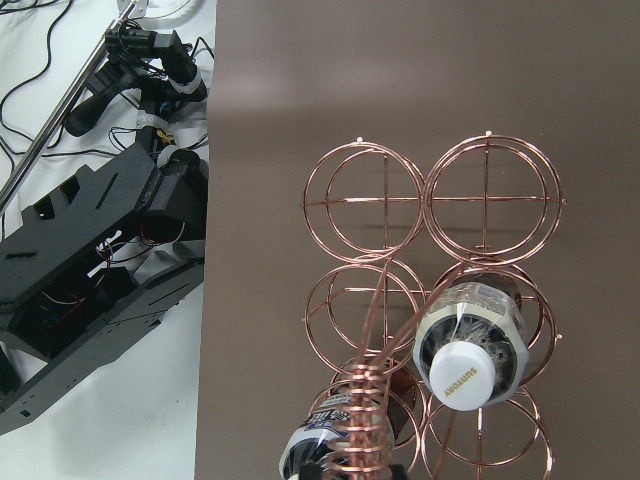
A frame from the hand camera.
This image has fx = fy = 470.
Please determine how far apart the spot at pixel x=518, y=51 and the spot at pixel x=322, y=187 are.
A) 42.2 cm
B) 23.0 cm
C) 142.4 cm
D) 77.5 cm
B)
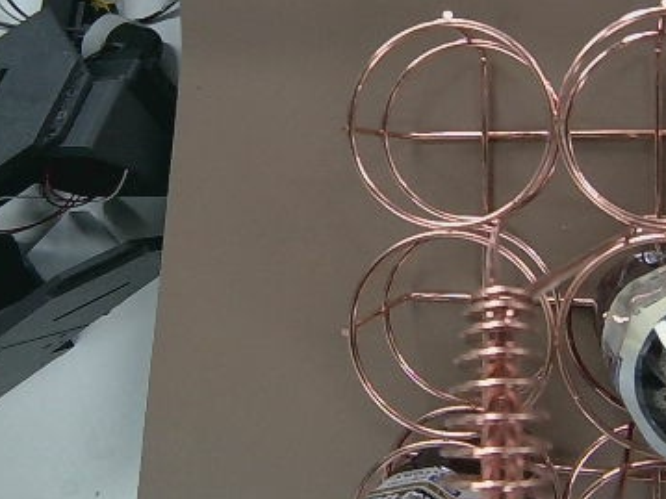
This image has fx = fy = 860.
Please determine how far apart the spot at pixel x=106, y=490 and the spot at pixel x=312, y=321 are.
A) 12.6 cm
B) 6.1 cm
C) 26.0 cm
C)
